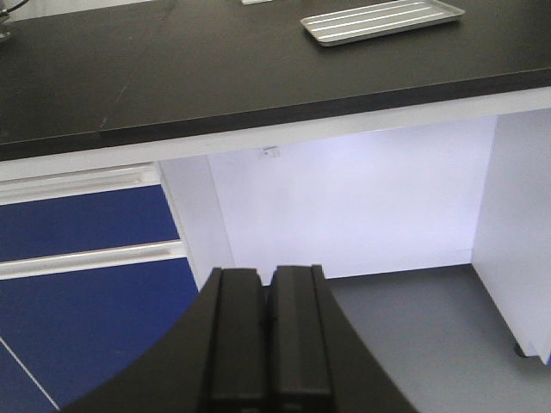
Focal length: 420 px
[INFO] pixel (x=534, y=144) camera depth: 86.4 cm.
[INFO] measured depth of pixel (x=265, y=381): 7.9 cm.
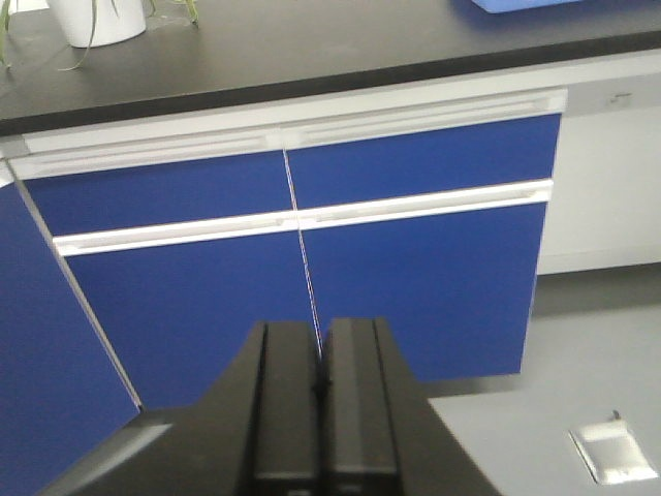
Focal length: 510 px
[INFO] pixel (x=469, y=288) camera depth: 87.5 cm.
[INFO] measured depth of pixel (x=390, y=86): 64.5 cm.
